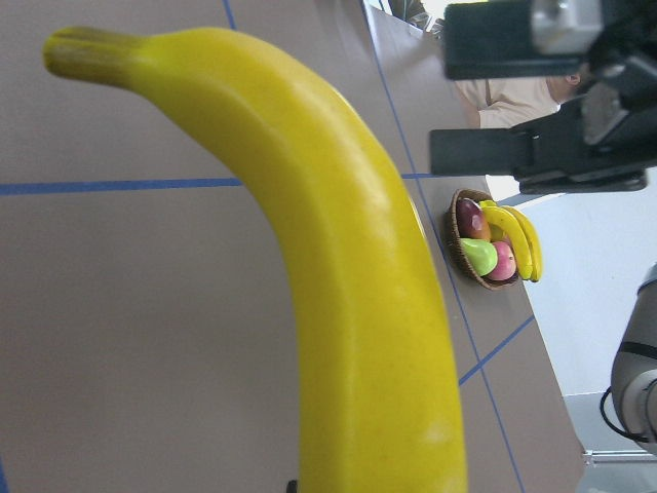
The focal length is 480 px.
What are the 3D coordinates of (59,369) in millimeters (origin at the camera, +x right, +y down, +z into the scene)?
(-220, 99, 388)

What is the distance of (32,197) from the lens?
16.10 inches

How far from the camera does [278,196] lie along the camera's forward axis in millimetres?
134

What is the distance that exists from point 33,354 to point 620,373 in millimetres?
646

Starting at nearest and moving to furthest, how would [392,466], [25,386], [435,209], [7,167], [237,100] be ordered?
[392,466], [237,100], [25,386], [7,167], [435,209]

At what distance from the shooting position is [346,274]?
123 millimetres

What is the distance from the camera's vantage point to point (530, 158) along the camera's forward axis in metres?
0.232

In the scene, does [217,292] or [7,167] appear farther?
[217,292]

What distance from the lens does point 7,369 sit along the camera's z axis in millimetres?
361

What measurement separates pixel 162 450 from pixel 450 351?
0.385 metres

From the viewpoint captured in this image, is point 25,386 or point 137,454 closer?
point 25,386

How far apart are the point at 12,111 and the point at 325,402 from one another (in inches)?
17.13

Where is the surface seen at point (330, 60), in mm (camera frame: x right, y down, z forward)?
(3, -332, 839)

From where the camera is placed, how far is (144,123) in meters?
0.515

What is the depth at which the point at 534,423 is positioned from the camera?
1060 mm

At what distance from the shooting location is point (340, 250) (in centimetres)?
12.5

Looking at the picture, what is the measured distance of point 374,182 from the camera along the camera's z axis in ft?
0.435

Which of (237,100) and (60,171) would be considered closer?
(237,100)

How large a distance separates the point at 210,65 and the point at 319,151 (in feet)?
0.143

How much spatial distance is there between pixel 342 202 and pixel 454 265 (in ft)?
2.919

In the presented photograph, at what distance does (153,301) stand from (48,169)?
0.151 m

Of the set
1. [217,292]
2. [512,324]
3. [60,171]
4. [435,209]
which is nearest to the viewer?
[60,171]

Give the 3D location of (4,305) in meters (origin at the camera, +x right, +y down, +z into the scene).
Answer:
(-0.254, 0.045, 0.372)
